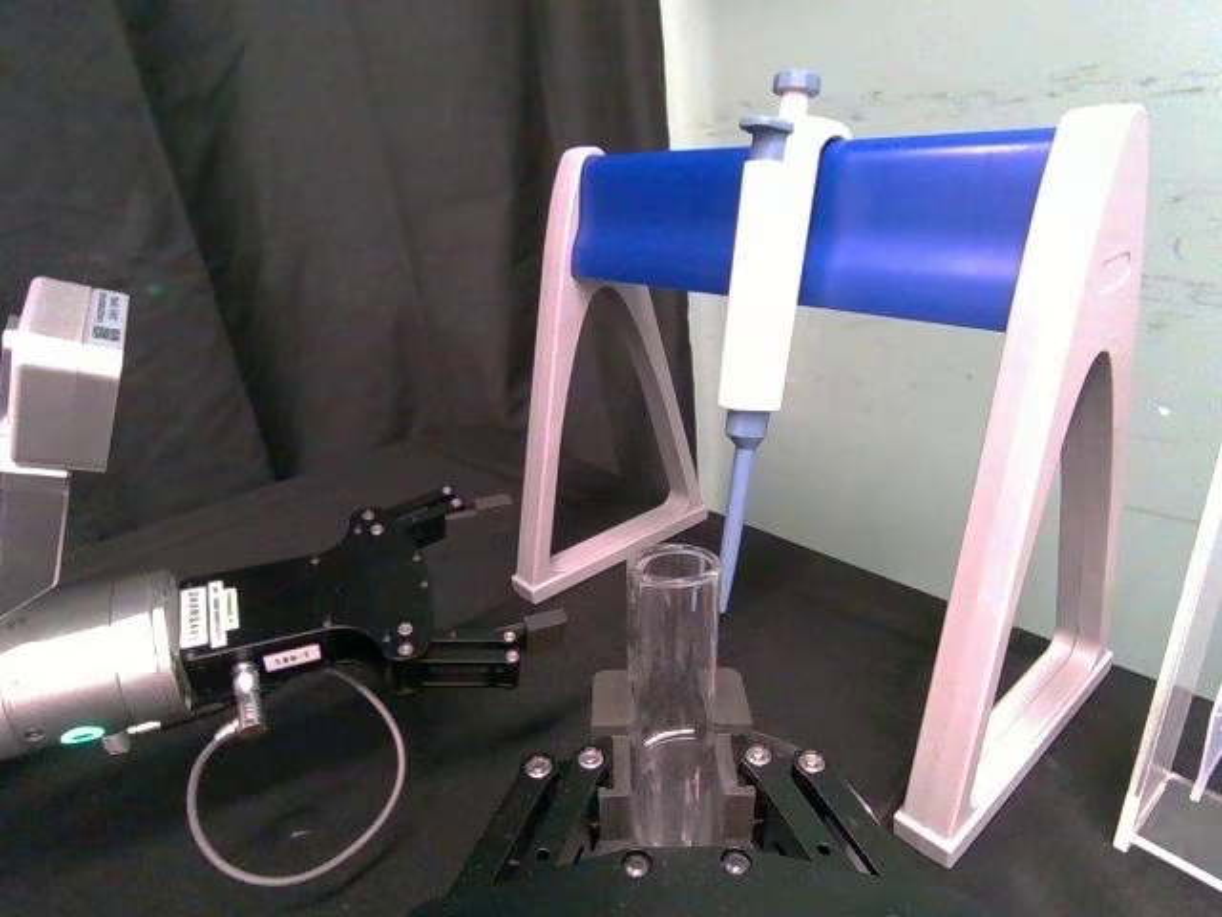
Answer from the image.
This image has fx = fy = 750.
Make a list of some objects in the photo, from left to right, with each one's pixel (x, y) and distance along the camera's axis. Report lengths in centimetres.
white and blue pipette: [778, 186]; 29.8 cm
blue and white stand: [1035, 237]; 24.5 cm

